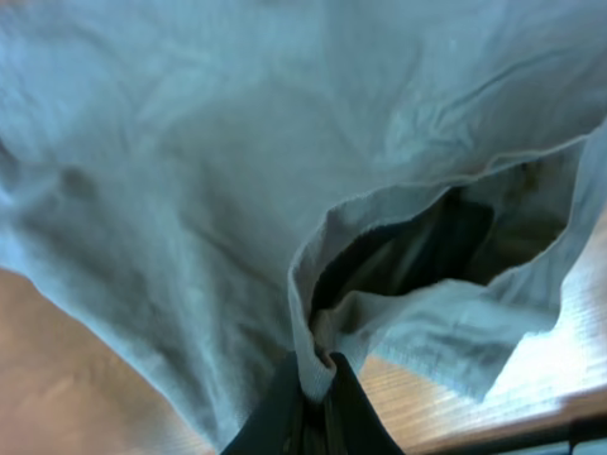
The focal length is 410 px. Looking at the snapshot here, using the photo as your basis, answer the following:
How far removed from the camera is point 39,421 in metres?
0.583

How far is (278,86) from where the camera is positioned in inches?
12.11

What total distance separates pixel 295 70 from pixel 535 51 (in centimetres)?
15.6

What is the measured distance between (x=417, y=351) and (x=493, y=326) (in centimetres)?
6.0

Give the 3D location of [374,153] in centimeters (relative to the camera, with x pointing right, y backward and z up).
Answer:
(5.2, -29.6, 5.3)

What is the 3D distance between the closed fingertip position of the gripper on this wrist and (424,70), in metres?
0.235

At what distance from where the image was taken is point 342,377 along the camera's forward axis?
77mm

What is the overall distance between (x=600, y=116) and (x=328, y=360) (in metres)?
0.248

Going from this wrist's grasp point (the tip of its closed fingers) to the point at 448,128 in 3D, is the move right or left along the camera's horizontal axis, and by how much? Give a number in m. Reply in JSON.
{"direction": "right", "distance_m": 0.096}

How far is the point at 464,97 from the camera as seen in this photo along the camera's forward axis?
10.42 inches

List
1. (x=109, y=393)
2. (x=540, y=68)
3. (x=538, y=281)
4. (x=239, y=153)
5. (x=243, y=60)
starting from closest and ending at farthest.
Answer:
1. (x=540, y=68)
2. (x=538, y=281)
3. (x=243, y=60)
4. (x=239, y=153)
5. (x=109, y=393)

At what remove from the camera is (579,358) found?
0.925 ft

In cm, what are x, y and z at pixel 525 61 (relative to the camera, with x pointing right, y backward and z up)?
(13.7, -24.7, 10.2)

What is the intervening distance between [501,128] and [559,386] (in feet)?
0.630

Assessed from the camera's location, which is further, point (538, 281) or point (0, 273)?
point (0, 273)

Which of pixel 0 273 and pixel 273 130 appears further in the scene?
pixel 0 273

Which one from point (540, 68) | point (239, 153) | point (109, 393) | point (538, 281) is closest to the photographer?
point (540, 68)

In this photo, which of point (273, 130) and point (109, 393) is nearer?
point (273, 130)

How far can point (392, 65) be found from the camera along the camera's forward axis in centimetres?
27.3

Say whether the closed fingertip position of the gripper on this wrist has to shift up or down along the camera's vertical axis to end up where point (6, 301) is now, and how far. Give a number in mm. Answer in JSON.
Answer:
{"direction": "down", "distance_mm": 60}

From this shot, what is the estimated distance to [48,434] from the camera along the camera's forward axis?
585 mm

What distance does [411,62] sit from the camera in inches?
10.57

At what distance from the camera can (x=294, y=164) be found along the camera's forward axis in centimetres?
32.3

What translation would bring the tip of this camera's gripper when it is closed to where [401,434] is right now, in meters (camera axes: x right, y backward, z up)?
(0.084, -0.262, -0.147)

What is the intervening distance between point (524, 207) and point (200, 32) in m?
0.263

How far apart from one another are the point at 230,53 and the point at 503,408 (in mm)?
344

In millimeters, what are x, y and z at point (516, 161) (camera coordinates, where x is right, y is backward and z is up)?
(136, -257, 42)
